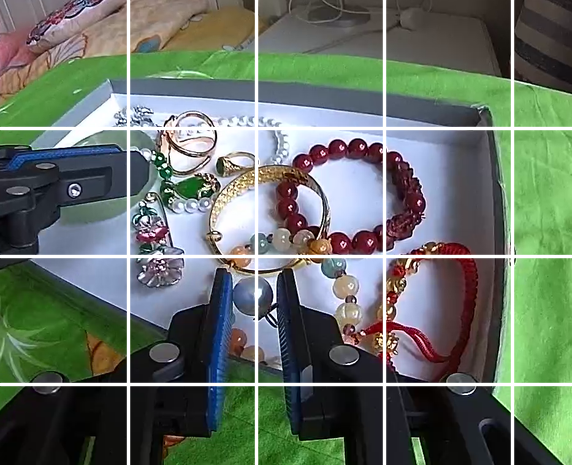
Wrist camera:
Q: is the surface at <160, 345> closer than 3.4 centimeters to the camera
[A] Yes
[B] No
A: B
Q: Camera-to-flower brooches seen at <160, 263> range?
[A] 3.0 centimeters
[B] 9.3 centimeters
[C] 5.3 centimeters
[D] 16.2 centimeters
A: D
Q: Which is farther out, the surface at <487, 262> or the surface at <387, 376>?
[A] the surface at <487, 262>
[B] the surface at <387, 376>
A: A
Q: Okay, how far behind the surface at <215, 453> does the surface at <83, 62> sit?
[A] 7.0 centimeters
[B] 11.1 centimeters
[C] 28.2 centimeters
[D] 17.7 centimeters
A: C
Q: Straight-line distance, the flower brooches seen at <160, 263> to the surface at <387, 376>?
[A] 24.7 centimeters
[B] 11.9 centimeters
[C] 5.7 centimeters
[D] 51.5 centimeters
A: B
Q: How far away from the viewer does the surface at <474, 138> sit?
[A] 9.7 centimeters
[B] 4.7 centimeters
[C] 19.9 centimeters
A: C
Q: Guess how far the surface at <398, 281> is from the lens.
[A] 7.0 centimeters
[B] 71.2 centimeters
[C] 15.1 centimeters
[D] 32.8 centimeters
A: C
